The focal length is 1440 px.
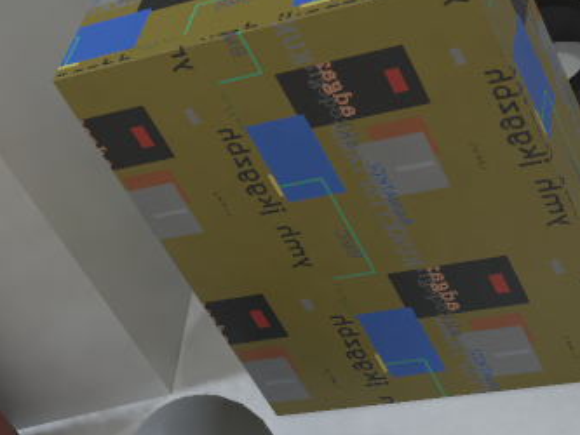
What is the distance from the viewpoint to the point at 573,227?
0.535 meters

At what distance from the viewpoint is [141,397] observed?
70.1 cm

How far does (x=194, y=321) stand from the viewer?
73.0 cm

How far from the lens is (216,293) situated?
0.604 metres

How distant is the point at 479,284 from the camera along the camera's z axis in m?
0.567

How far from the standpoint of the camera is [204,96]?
1.727 ft

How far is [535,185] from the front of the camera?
1.720 feet
